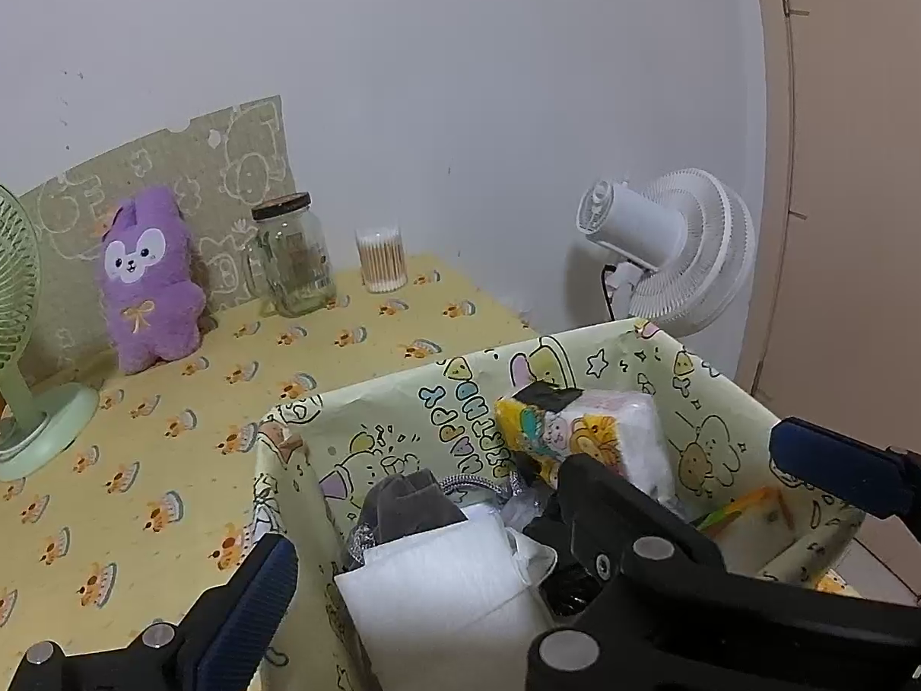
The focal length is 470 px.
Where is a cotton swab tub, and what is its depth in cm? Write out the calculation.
Pixel: (382, 257)
Opposite edges: (360, 264), (405, 256)
Span in the image = √((405 - 360)² + (264 - 256)²) = 46 px
True span ≈ 5.7 cm
Distance from the camera = focal length × true span / span in the image = 470 × 5.7 / 46 = 58.2 cm
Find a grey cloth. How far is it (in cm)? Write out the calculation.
Pixel: (408, 504)
Opposite edges: (359, 517), (444, 493)
Span in the image = √((444 - 359)² + (517 - 493)²) = 88 px
True span ≈ 4.0 cm
Distance from the camera = focal length × true span / span in the image = 470 × 4.0 / 88 = 21.4 cm
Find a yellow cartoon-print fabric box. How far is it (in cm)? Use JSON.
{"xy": [382, 444], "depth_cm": 21.4}
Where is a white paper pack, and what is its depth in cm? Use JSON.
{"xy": [450, 611], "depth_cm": 15.5}
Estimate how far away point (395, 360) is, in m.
0.420
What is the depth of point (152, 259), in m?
0.448
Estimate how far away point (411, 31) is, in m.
0.502
